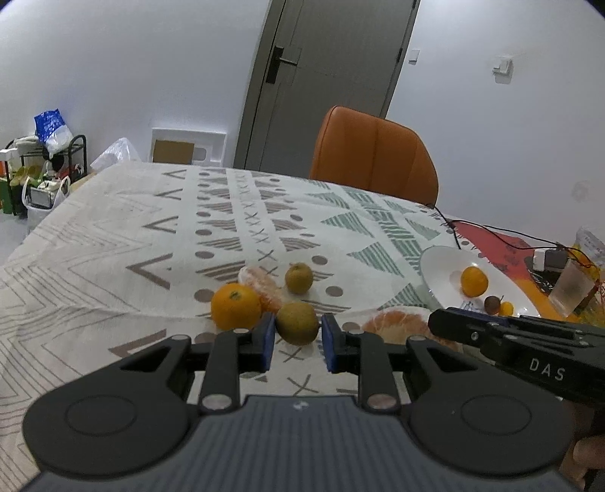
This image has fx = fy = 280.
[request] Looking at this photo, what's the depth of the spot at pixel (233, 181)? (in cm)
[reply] Maybe 45.1 cm.
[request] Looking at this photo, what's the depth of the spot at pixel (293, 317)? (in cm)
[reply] Maybe 13.8 cm.
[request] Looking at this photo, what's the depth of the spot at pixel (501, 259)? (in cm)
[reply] Maybe 51.8 cm.
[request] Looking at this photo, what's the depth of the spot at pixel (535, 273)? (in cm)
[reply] Maybe 52.2 cm.
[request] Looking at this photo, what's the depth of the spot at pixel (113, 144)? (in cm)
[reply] Maybe 123.5 cm.
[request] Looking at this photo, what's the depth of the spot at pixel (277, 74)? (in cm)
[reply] Maybe 139.5 cm.
